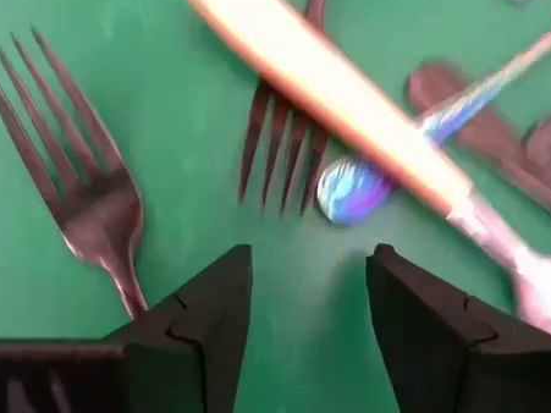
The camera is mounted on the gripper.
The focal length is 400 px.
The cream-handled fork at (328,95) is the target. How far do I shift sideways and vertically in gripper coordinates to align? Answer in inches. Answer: Go 0.3 in to the right and 1.7 in up.
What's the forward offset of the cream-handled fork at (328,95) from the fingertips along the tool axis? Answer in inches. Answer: About 0.8 in, forward only.
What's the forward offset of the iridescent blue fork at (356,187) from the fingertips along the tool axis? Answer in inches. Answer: About 0.8 in, forward only.
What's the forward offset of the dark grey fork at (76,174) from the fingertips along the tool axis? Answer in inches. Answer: About 0.6 in, forward only.
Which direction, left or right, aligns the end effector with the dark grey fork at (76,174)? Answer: Should be left.
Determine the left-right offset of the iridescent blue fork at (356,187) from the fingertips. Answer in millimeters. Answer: Close to 16 mm to the right.
